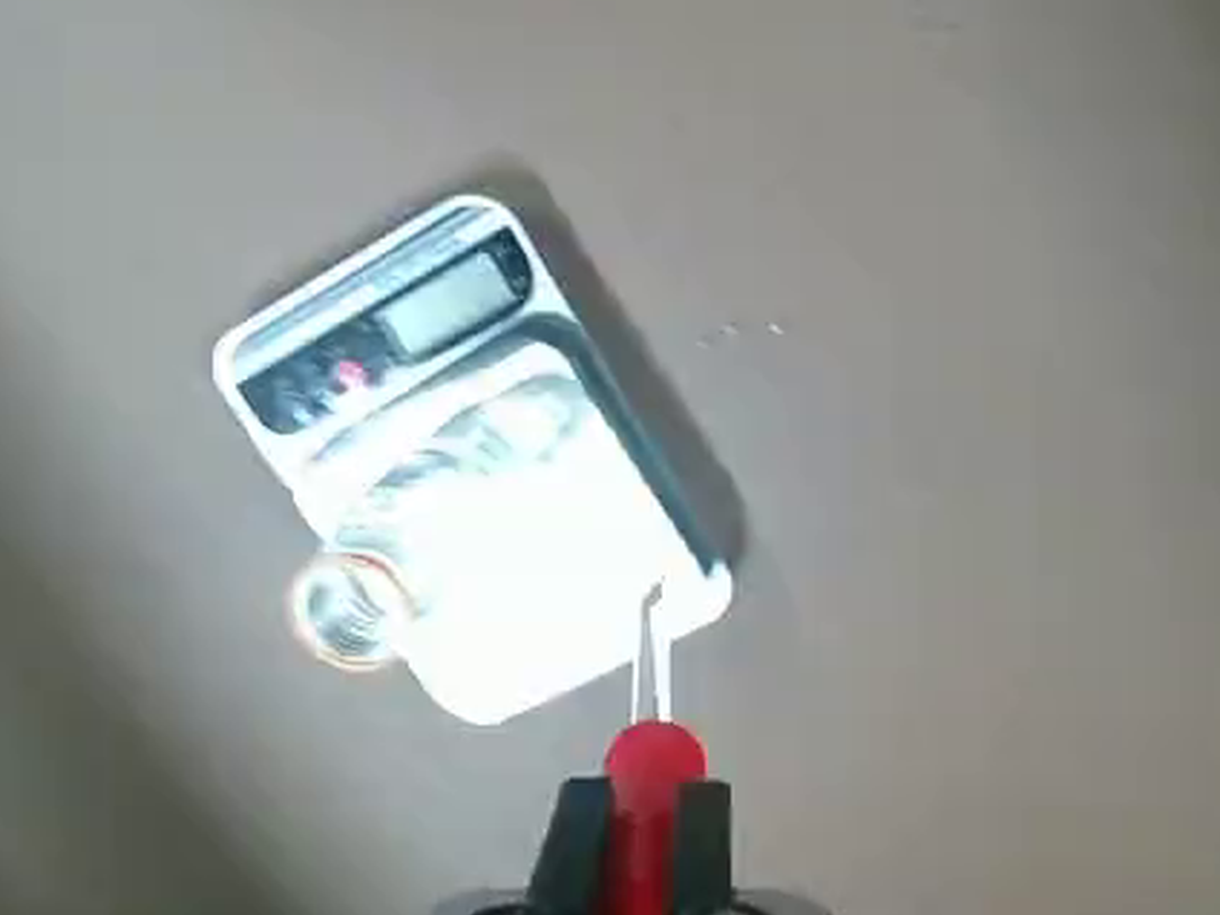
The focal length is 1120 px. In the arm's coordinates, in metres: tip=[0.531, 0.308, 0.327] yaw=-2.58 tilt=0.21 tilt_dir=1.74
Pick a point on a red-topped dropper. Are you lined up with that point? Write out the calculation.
Red-topped dropper: at (651, 769)
Where the gripper would land: (754, 338)
Offset right in the image: about 0.000 m
Offset up in the image: about 0.007 m (as if seen from straight overhead; perspective puts the point's pixel below the landing spot)
Image right, in the arm's axes = (cos(yaw), sin(yaw)) = (cos(-2.58), sin(-2.58)) = (-0.846, -0.533)
Image up, in the arm's axes = (-sin(yaw), cos(yaw)) = (0.533, -0.846)
Move = offset right * image right + offset up * image up = 0.000 * (-0.846, -0.533) + 0.007 * (0.533, -0.846) = (0.004, -0.006) m
Goal = tip + move = (0.531, 0.308) + (0.004, -0.006) = (0.535, 0.302) m
Distance to move = sqrt(0.004^2 + (-0.006)^2) = 0.007 m
Lined up (within 0.02 m)? 0.007 < 0.02, so yes
